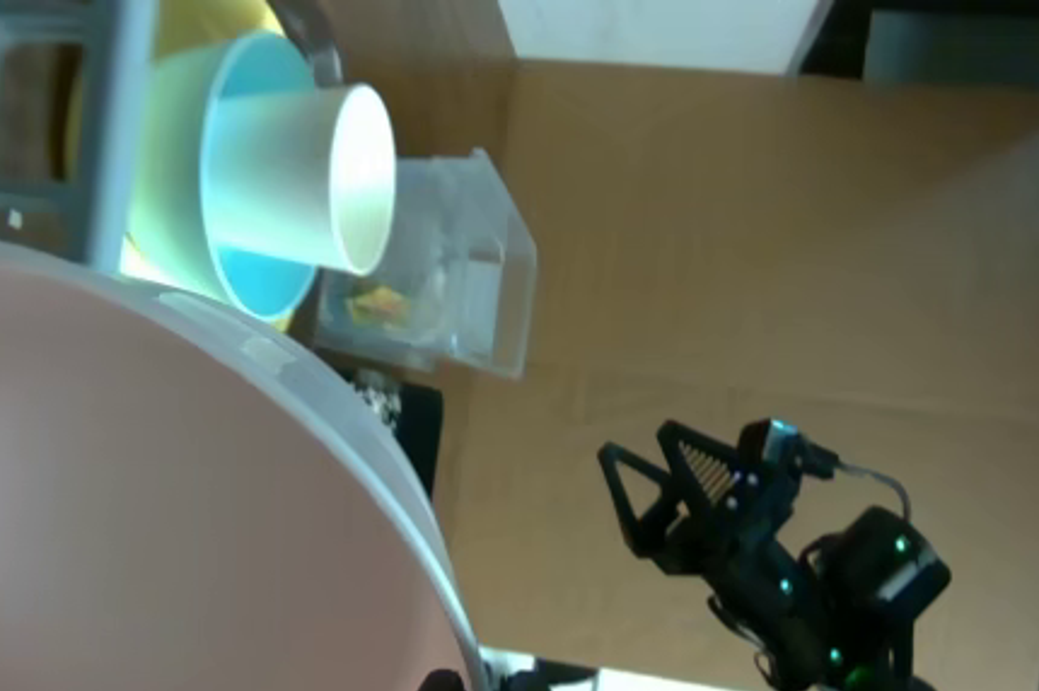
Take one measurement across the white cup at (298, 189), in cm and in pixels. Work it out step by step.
True span ≈ 6.4 cm
Edge pixels: (298, 93), (298, 259)
Span in the image = 259 - 93 = 166 px
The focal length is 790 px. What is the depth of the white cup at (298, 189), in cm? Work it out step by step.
Depth = focal length · true span / span in the image = 790 · 6.4 / 166 = 30.5 cm
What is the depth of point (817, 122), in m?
0.98
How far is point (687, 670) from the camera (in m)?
1.03
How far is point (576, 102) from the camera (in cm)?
103.7
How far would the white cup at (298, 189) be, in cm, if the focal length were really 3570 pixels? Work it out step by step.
Depth = focal length · true span / span in the image = 3570 · 6.4 / 166 = 137.6 cm
